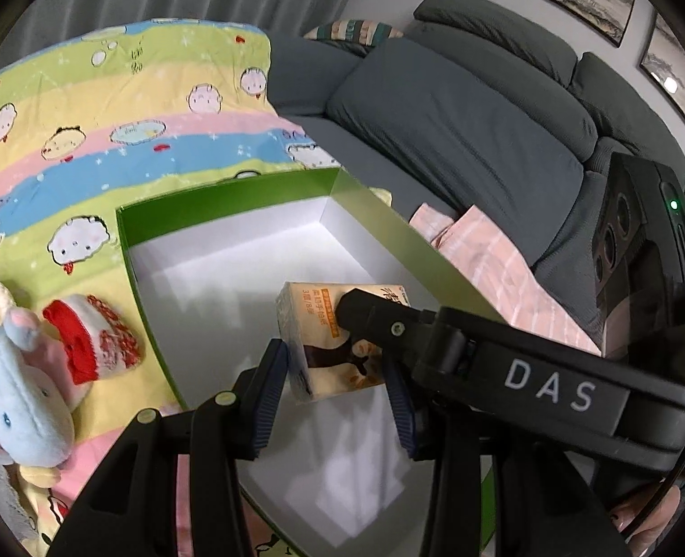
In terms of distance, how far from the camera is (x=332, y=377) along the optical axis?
0.106 m

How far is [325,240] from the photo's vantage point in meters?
0.281

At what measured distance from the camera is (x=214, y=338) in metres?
0.172

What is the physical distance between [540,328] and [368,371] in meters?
0.472

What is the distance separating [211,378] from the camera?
6.03 inches

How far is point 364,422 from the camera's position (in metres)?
0.171

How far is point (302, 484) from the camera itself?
12.9 cm

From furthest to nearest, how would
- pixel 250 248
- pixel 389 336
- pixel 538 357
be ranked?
pixel 250 248 → pixel 389 336 → pixel 538 357

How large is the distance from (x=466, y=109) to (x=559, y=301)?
0.519 meters

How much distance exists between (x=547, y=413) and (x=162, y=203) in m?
0.205

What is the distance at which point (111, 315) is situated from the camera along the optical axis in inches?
5.31

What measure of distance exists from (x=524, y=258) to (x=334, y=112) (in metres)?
0.613

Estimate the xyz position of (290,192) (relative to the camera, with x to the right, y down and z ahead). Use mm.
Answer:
(-46, -76, 234)

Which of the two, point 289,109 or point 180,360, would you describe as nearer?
point 180,360

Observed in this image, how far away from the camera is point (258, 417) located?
0.228 ft

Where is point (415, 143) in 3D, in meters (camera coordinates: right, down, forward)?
(0.168, -0.308, 0.561)

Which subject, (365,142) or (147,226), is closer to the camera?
(147,226)
